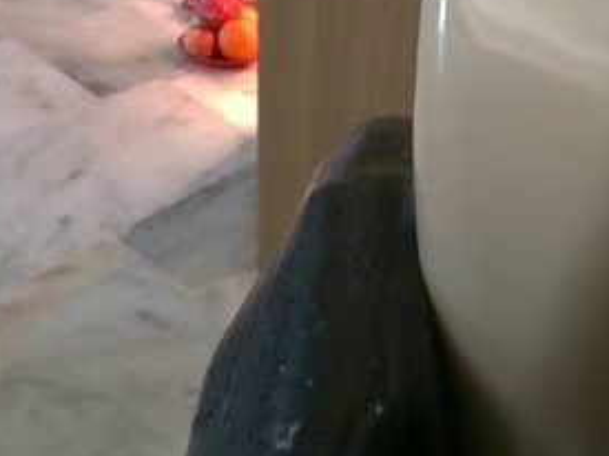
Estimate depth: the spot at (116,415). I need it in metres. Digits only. 1.028
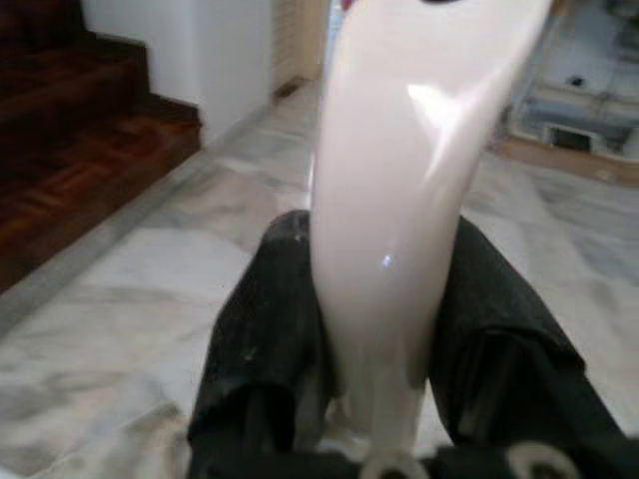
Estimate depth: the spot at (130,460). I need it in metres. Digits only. 0.756
